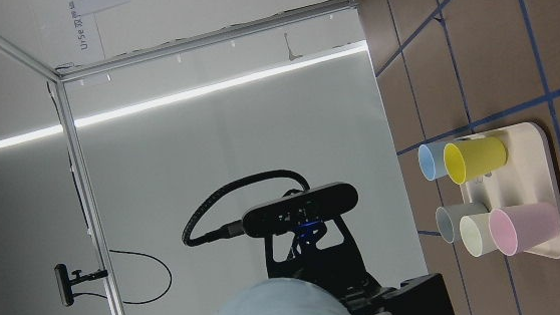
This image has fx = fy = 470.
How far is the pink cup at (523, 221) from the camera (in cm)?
71.0
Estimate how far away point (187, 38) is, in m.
1.43
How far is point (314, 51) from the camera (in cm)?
182.4
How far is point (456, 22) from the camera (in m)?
0.86
